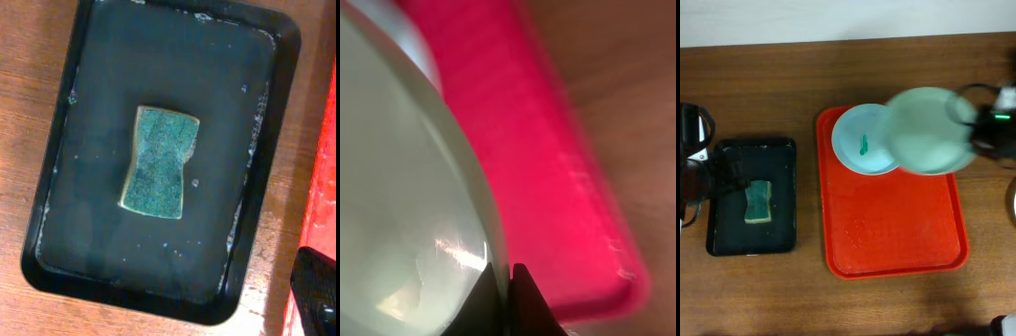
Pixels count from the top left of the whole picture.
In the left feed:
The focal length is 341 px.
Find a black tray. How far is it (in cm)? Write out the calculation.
Position in the image: (96, 170)
Edges: (51, 124), (268, 173)
Span in the image = sqrt((268 - 51)^2 + (173 - 124)^2) = 222 px
Physical span: about 20.1 cm
Distance from the camera = focal length * physical span / span in the image = 341 * 20.1 / 222 = 30.9 cm
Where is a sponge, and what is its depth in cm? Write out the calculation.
Position in the image: (160, 161)
Edges: (149, 216), (170, 110)
Span in the image = sqrt((170 - 149)^2 + (216 - 110)^2) = 108 px
Physical span: about 9.6 cm
Distance from the camera = focal length * physical span / span in the image = 341 * 9.6 / 108 = 30.3 cm
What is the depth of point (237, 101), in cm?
31.9
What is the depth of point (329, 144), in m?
0.326
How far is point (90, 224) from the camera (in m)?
0.318
